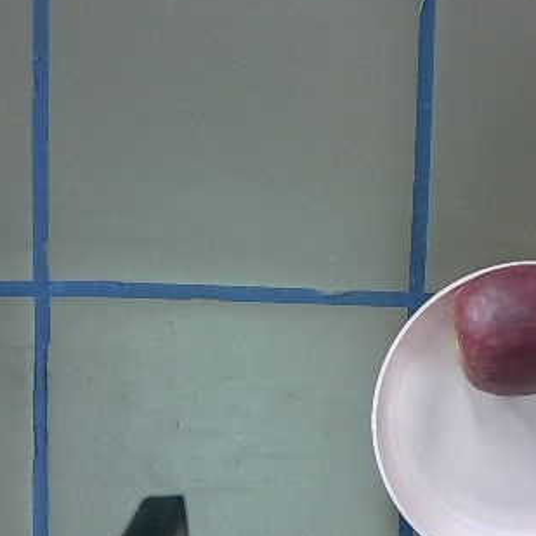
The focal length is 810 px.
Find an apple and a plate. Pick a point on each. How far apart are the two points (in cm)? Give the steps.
Apple: pixel (517, 321), depth ≈ 44.6 cm
Plate: pixel (524, 486), depth ≈ 52.3 cm
Offset in the image plane ≈ 10.8 cm
Depth offset = 52.3 - 44.6 = 7.7 cm
Total distance = sqrt(offset in the image plane^2 + depth offset^2) = sqrt(10.8^2 + 7.7^2) = 13.3 cm
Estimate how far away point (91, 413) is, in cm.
52.7
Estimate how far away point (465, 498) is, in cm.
52.3
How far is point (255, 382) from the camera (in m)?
0.525
